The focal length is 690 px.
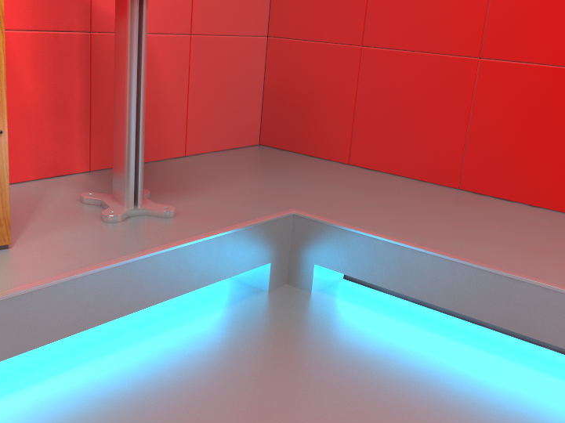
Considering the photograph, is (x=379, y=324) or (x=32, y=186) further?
(x=32, y=186)

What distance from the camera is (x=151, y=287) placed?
180 cm

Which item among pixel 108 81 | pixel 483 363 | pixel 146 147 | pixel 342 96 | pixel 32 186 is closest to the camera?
pixel 483 363

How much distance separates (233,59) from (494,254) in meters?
1.52

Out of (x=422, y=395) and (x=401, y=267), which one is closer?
(x=422, y=395)

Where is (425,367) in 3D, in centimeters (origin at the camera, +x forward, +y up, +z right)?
(185, -41, 37)

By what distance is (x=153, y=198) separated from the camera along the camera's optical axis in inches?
89.2

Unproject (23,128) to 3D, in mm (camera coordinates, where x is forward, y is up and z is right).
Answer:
(2269, 276, -863)

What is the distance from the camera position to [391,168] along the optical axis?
291 centimetres

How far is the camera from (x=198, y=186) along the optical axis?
2.47 m

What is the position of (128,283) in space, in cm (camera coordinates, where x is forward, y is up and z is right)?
(172, -18, -39)

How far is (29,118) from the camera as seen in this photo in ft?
7.48

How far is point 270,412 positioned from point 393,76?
1.68 metres

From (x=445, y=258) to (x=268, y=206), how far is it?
62cm

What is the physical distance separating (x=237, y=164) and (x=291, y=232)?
27.4 inches

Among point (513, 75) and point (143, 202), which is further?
point (513, 75)

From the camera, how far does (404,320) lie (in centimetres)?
212

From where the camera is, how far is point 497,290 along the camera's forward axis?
1.88 meters

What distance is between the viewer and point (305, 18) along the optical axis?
3.04m

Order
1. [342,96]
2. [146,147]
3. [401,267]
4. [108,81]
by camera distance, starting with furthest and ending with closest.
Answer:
1. [342,96]
2. [146,147]
3. [108,81]
4. [401,267]

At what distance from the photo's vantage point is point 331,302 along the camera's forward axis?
2203 mm

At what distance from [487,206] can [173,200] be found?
44.3 inches

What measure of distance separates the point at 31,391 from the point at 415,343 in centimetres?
104
